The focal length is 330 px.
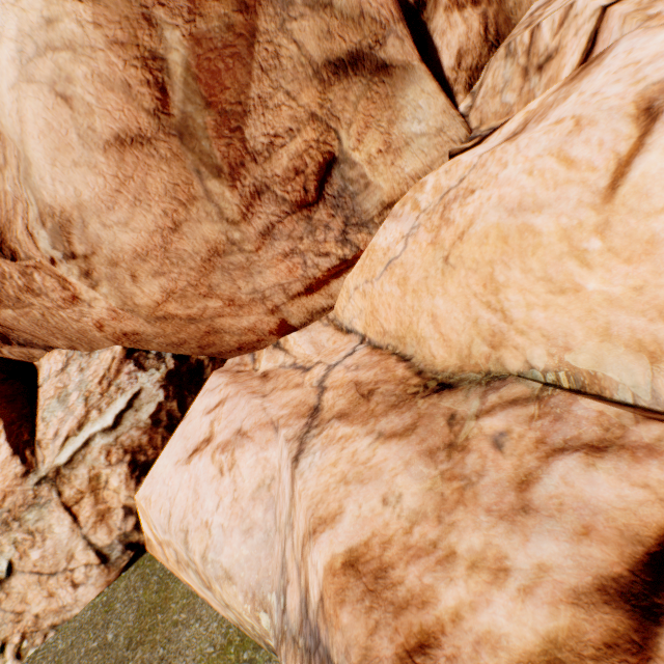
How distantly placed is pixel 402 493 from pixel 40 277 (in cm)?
684

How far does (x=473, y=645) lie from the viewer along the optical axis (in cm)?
169

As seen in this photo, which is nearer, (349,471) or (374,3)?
(349,471)

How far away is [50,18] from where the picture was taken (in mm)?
4188

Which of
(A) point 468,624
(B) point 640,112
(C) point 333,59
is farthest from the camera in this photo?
(C) point 333,59

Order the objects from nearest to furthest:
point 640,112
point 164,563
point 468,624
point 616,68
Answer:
point 468,624 → point 640,112 → point 616,68 → point 164,563

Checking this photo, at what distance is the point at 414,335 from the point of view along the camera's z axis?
4.88m

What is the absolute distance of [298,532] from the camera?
3.29 m

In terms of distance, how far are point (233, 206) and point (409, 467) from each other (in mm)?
4622

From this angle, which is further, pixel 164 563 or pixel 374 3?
pixel 164 563

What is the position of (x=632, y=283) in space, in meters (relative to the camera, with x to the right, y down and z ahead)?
(2.50, -0.40, 2.77)

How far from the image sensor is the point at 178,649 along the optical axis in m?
5.16

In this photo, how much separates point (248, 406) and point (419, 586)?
451 centimetres

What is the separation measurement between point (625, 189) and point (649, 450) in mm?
2171

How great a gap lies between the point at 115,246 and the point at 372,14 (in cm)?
605

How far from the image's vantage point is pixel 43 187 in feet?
16.4

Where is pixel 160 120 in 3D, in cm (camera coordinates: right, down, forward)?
(-241, -297, 467)

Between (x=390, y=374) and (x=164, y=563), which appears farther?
(x=164, y=563)

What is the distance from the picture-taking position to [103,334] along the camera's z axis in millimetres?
6797

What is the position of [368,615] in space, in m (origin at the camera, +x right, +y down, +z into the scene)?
(0.23, 1.77, 2.07)

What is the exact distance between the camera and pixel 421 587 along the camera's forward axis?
205 centimetres

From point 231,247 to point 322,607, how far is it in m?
5.07

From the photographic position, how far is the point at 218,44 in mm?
5160
